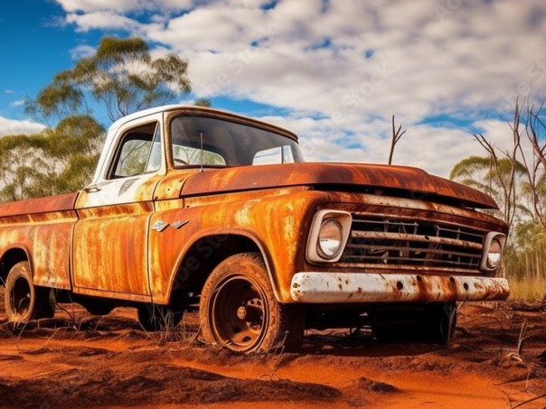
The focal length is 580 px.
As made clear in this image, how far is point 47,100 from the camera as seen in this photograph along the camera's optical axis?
25.7 metres

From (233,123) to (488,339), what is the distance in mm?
2926

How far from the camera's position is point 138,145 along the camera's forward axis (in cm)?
540

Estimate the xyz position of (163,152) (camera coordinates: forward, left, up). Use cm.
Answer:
(475, 89, 43)

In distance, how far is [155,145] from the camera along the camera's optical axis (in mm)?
4901

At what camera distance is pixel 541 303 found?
8.91 m

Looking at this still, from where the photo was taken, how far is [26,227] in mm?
6065

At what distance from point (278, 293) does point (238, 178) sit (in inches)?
34.6

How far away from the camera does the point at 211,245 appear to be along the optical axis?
395 centimetres

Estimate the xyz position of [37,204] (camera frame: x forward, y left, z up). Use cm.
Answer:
(593, 239, 0)

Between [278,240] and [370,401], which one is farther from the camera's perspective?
[278,240]

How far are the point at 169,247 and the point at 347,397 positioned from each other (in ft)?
6.05

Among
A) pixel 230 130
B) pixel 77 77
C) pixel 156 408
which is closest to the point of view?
pixel 156 408

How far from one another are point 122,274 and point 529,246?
104 ft

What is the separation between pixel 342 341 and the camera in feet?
15.7

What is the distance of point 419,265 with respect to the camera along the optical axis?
369 cm

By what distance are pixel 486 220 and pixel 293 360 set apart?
1.83 metres

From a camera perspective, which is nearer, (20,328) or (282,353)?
(282,353)

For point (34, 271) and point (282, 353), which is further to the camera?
point (34, 271)

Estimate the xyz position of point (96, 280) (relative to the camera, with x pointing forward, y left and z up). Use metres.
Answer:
(4.91, 1.49, -0.64)

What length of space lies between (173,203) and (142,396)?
1892mm

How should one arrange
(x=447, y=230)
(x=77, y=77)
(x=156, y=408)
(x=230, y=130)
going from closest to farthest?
(x=156, y=408), (x=447, y=230), (x=230, y=130), (x=77, y=77)

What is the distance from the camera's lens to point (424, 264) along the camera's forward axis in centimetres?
372
